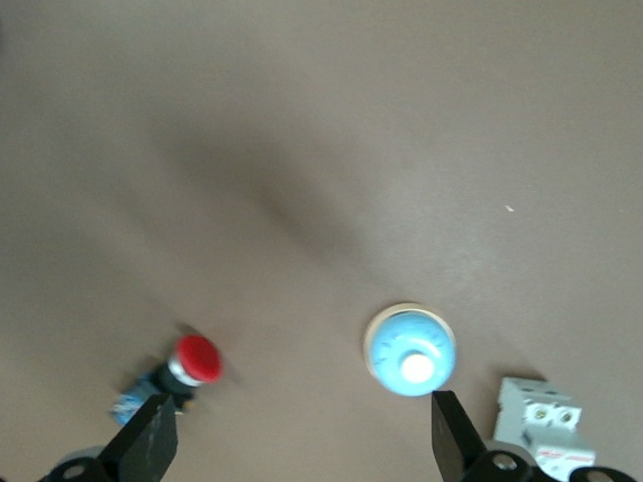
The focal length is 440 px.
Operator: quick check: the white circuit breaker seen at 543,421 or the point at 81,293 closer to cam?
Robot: The white circuit breaker seen at 543,421 is in front.
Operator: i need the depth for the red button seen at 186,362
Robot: About 297mm from the camera.
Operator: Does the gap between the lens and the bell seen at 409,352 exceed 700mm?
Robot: No.
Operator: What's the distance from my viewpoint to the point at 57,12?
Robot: 295mm.
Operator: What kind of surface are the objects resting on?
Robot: They are on a plain, smooth, greyish-beige surface.
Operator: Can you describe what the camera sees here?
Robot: Three small objects are spread along the lower part of a mostly empty surface: a push button with a red cap, a round light blue item with a white knob on top, and a white block with screw terminals. Two dark gripper fingers reach in from the bottom edge.
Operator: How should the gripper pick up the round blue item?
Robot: Grip it gently by its sides.
